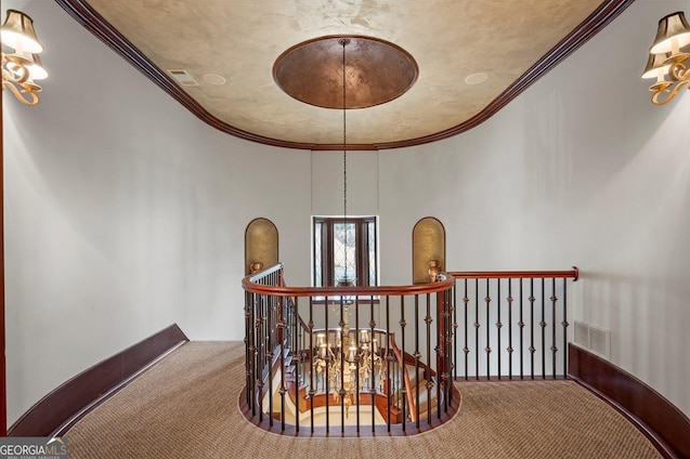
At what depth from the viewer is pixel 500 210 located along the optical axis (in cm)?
467

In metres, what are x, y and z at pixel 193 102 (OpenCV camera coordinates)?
(-1.98, -1.66, 4.56)

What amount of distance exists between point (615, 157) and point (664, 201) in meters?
0.54

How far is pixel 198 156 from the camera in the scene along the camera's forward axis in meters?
4.93

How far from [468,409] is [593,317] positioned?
1.36 metres

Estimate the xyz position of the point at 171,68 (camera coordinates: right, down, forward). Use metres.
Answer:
(-1.82, -1.69, 3.67)

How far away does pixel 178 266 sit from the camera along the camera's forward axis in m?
4.28

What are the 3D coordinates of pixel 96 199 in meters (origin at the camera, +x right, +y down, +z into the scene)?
(-2.03, -0.24, 2.86)

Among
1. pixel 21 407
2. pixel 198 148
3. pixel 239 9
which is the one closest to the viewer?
pixel 21 407

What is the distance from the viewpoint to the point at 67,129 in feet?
8.38

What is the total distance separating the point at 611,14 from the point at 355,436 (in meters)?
3.64

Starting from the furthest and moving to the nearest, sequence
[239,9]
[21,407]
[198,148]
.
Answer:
[198,148], [239,9], [21,407]

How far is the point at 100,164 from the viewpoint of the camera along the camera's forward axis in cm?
291

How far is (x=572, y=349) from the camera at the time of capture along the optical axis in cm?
313

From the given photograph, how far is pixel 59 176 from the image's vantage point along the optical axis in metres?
2.48

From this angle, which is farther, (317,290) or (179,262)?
(179,262)

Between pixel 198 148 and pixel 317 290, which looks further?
pixel 198 148

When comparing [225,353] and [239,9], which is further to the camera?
[225,353]

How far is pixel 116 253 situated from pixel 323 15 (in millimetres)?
2712

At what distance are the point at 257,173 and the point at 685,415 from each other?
19.5 ft

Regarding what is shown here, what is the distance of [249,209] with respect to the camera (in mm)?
6190

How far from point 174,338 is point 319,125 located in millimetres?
3689

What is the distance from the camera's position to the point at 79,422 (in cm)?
250
